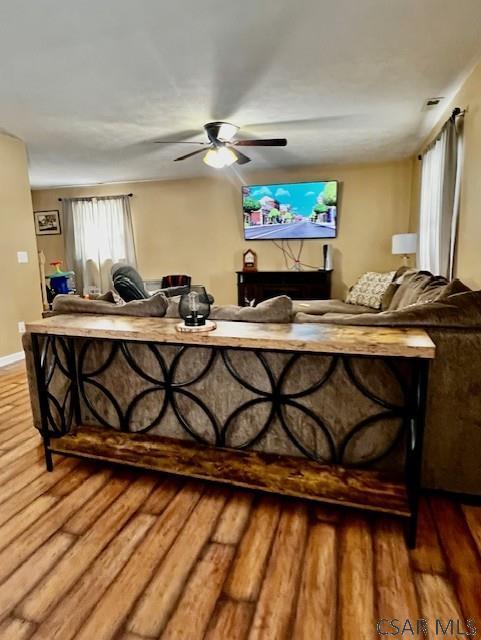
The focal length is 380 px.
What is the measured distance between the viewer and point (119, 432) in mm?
2201

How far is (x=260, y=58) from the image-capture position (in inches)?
95.1

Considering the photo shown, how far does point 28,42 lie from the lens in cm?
217

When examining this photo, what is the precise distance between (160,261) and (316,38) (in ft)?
15.8

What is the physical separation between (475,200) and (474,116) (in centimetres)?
61

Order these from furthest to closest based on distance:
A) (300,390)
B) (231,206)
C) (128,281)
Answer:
1. (231,206)
2. (128,281)
3. (300,390)

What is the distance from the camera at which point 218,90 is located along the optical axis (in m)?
2.87

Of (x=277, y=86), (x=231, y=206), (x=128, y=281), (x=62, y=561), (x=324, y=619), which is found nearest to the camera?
(x=324, y=619)

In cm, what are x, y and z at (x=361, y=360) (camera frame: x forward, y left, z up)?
(177, -57, -19)

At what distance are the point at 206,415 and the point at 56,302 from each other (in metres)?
1.17

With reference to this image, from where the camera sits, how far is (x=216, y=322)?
6.49ft

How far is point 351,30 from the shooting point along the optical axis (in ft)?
7.02

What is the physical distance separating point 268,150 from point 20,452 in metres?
4.10

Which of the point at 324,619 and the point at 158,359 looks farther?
the point at 158,359

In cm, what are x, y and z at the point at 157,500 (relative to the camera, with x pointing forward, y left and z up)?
(184, 40, -88)

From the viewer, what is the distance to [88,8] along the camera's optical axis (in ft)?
6.18

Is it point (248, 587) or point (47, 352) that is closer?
point (248, 587)

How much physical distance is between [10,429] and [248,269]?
4.14 meters

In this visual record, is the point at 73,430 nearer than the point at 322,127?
Yes

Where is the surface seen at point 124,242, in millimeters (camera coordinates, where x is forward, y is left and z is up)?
(6680, 2046, 1367)

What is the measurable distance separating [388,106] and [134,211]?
456 cm

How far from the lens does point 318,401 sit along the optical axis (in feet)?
6.08

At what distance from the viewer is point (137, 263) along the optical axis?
265 inches
